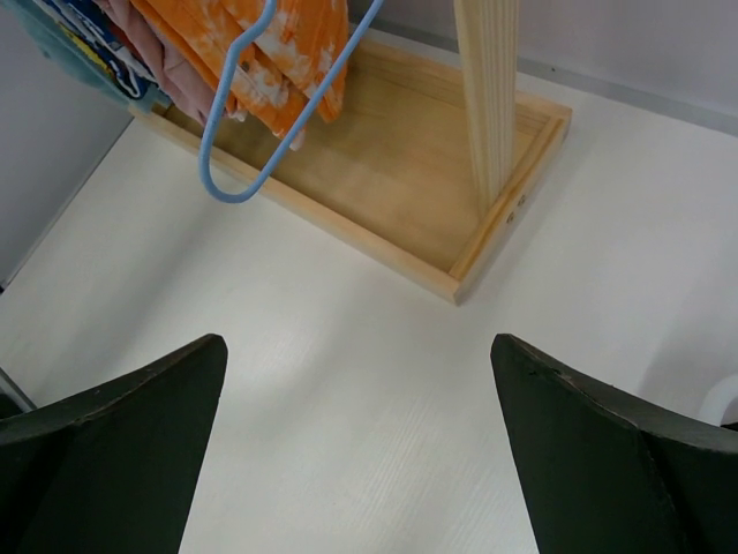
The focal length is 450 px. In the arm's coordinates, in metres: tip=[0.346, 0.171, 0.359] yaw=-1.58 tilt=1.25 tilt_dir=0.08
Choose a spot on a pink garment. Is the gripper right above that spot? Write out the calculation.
Pink garment: at (175, 74)
Going straight down, the gripper lands at: (447, 419)
Offset right in the picture ~ -0.216 m
Offset up in the picture ~ 0.296 m
Picture right, in the arm's axes = (cos(yaw), sin(yaw)) = (cos(-1.58), sin(-1.58)) = (-0.009, -1.000)
Picture up, in the arm's axes = (-sin(yaw), cos(yaw)) = (1.000, -0.009)
Move = offset right * picture right + offset up * picture up = -0.216 * (-0.009, -1.000) + 0.296 * (1.000, -0.009) = (0.298, 0.213) m
Target = tip + move = (0.346, 0.171) + (0.298, 0.213) = (0.644, 0.384) m
Length of the move = sqrt(0.298**2 + 0.213**2) = 0.366 m
Lined up (within 0.02 m)? 0.366 >= 0.02, so no
